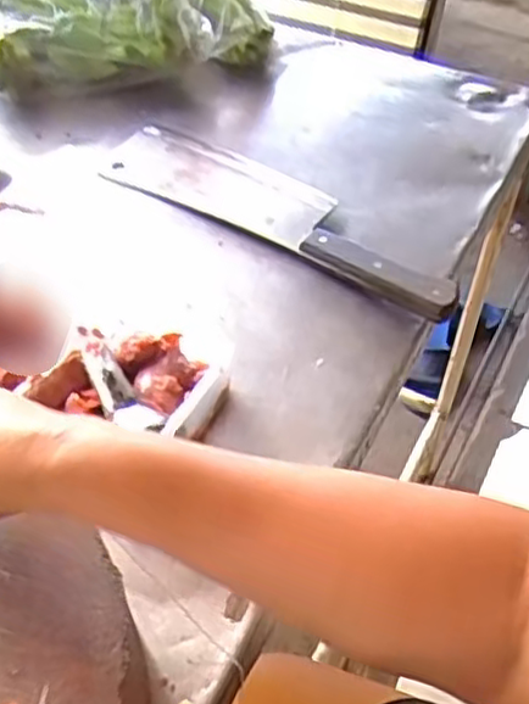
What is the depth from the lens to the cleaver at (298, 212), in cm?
71.1
